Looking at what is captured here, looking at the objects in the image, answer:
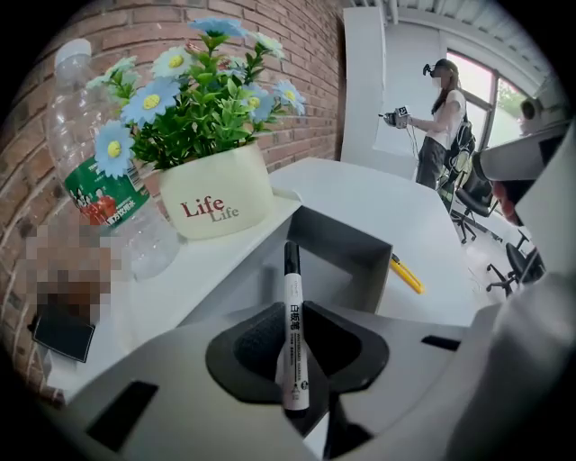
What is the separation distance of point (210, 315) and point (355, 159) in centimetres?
124.5

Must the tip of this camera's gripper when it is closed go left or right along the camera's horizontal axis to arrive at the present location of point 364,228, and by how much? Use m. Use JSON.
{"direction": "right", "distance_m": 0.134}

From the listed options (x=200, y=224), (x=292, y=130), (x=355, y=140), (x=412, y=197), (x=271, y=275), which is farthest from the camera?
(x=355, y=140)

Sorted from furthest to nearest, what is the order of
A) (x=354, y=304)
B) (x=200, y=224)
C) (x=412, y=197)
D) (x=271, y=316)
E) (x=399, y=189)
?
(x=399, y=189) > (x=412, y=197) > (x=354, y=304) > (x=200, y=224) > (x=271, y=316)

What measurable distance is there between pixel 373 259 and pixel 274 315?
0.138 m

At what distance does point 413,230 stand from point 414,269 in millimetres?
106

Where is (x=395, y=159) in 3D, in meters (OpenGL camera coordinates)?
(0.786, 0.545, -0.792)

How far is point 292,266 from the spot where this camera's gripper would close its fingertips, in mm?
28

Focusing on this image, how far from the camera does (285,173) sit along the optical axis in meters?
0.468

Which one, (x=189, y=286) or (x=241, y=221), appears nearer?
(x=189, y=286)

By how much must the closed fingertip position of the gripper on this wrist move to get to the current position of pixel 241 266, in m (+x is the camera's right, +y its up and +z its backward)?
(-0.062, 0.015, -0.033)

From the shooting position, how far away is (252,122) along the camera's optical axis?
8.9 cm

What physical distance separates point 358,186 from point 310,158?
0.340 metres

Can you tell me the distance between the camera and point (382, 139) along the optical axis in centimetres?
101.2

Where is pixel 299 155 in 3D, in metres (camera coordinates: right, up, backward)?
(0.045, 0.394, -0.635)

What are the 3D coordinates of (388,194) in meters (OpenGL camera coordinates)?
(0.285, 0.112, -0.337)

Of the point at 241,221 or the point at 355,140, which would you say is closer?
the point at 241,221

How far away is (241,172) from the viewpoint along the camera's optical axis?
0.107 m

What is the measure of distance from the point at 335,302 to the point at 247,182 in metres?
0.160

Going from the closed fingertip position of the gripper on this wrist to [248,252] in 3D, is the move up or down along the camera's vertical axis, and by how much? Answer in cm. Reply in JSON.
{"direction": "up", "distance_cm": 3.4}

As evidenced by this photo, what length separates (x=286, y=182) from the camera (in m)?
0.405

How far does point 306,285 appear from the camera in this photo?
0.161 meters

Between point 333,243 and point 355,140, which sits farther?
point 355,140

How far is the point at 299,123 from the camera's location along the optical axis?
1.762 feet

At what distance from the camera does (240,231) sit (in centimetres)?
13.8

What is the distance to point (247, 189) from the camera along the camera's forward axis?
0.118m

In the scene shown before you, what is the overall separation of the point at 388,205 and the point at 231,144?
35.3cm
